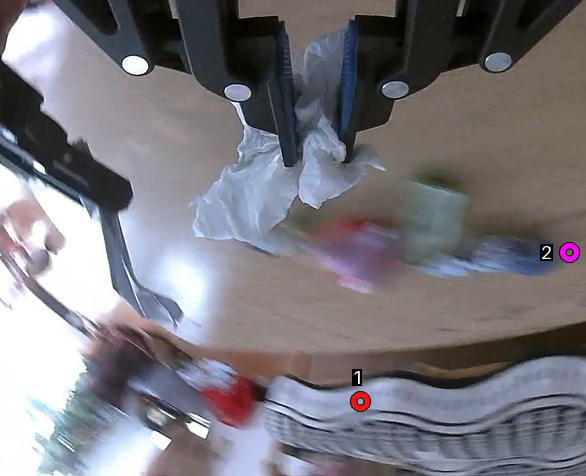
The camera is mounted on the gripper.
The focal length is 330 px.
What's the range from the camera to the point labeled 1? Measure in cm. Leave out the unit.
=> 89.5
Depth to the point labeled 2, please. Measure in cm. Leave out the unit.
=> 24.2
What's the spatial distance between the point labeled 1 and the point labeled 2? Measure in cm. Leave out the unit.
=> 80.9
